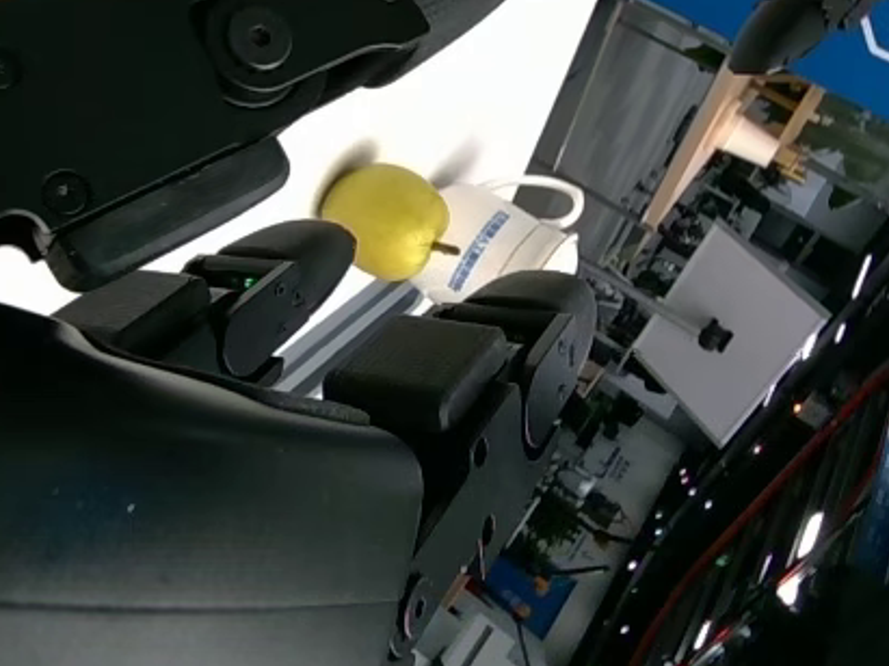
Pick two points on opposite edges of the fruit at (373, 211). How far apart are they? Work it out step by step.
Actual size ≈ 6.3 cm
Opposite edges: (333, 184), (432, 250)
Size in pixels = sqrt((432 - 333)^2 + (250 - 184)^2) = 119 px
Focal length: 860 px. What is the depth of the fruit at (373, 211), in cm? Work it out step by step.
Distance = focal length * actual size / size in pixels = 860 * 6.3 / 119 = 45.5 cm
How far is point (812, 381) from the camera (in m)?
5.721
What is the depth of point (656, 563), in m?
5.766
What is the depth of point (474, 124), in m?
0.611
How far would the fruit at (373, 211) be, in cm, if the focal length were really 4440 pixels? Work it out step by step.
Distance = focal length * actual size / size in pixels = 4440 * 6.3 / 119 = 235.1 cm
